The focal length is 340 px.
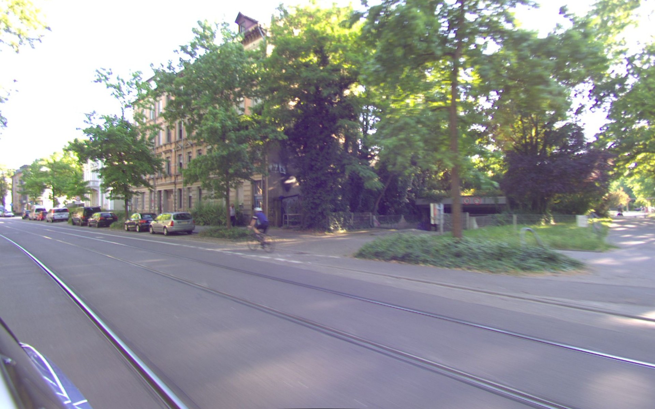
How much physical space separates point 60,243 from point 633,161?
5903 cm

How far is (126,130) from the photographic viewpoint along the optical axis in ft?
97.5

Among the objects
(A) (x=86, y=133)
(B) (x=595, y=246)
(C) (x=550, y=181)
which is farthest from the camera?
(A) (x=86, y=133)

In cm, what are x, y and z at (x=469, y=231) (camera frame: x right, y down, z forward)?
(820, 151, 1893)

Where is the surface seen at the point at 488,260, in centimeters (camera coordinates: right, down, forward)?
(438, 147, 897)

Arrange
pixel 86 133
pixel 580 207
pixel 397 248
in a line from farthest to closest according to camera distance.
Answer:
pixel 580 207 > pixel 86 133 > pixel 397 248

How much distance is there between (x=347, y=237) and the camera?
18.9 meters

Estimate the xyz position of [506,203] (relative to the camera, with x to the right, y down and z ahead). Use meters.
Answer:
(14.00, 0.04, 25.91)

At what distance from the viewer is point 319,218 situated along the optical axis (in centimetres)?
2139

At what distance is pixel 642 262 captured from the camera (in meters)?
9.28

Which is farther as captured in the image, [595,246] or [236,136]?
[236,136]

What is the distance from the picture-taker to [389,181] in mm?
25075

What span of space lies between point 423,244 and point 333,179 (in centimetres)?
1084

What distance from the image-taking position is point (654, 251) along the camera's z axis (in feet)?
37.0

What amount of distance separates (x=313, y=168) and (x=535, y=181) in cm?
1562

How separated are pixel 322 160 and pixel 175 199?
21.8 meters

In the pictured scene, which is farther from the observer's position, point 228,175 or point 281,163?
point 281,163

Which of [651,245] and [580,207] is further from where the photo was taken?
[580,207]

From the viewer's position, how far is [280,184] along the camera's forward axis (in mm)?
26615

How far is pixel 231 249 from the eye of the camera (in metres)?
14.1

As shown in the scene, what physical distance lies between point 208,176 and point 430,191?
907 inches

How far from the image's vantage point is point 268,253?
41.9 feet

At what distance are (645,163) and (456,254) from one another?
2120 inches
